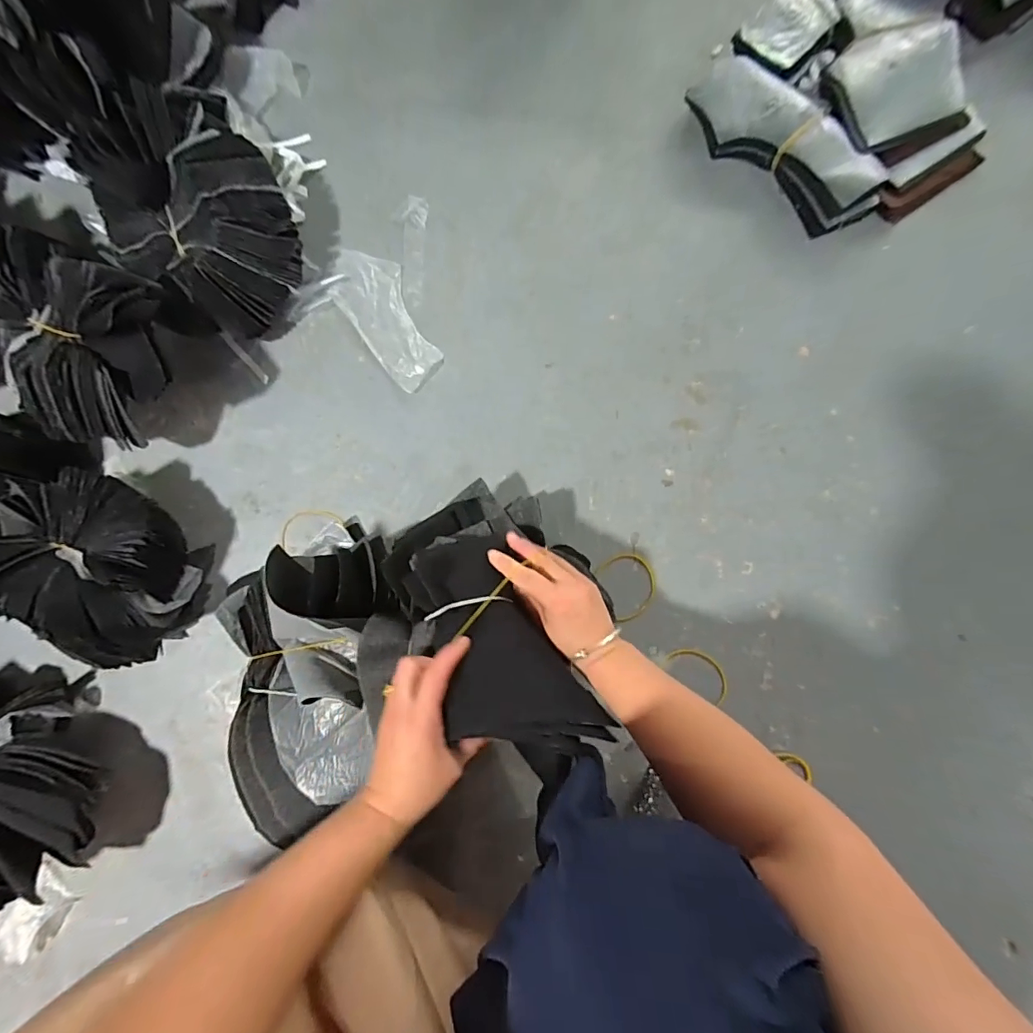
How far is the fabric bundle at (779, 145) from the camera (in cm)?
60.1
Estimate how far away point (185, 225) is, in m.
0.513
